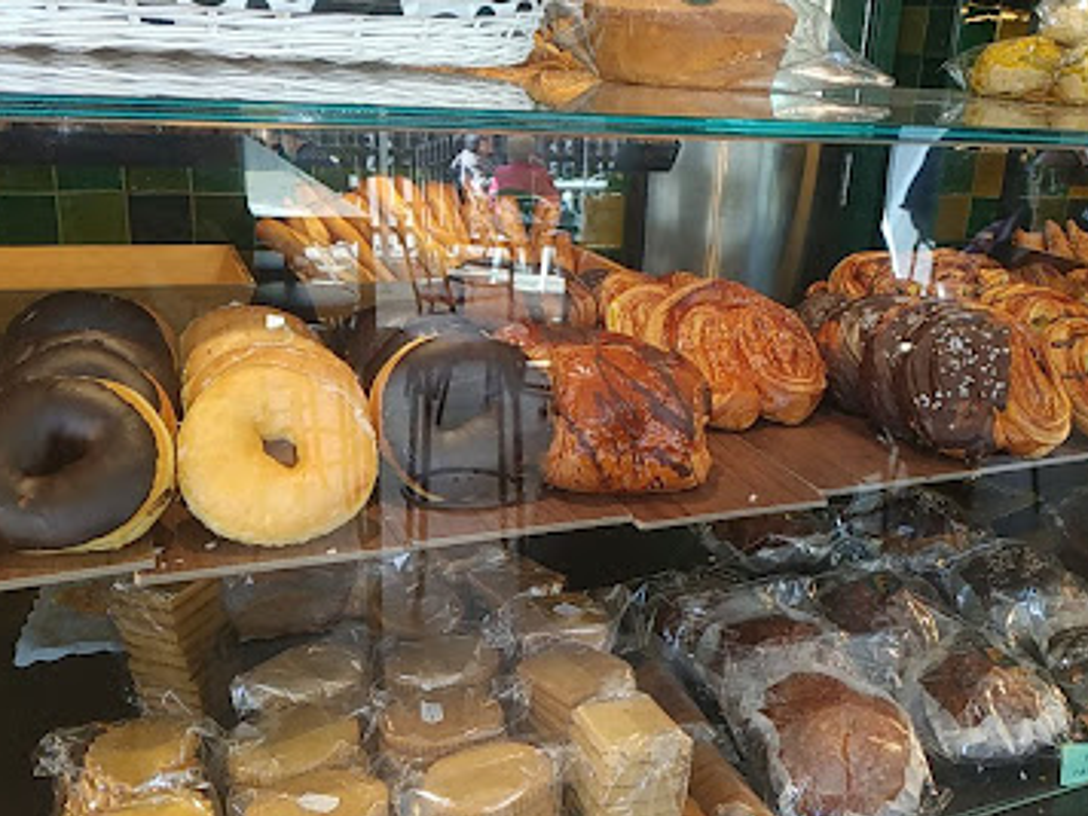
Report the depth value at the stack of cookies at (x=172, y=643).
Approximately 906 mm.
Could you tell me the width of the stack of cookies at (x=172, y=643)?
Approximately 57 mm.
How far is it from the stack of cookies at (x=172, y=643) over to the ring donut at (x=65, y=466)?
Approximately 217 mm.
